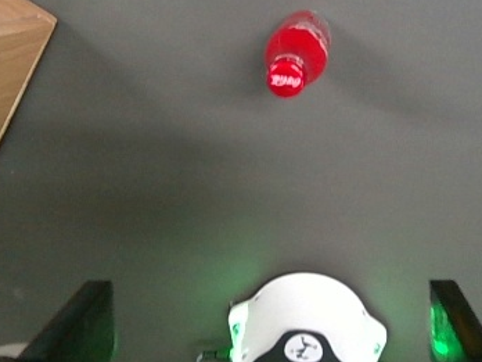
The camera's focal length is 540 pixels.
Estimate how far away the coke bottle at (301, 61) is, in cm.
42.9
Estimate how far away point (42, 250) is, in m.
0.641
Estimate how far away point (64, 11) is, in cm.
55.4
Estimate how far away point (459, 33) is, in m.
0.533
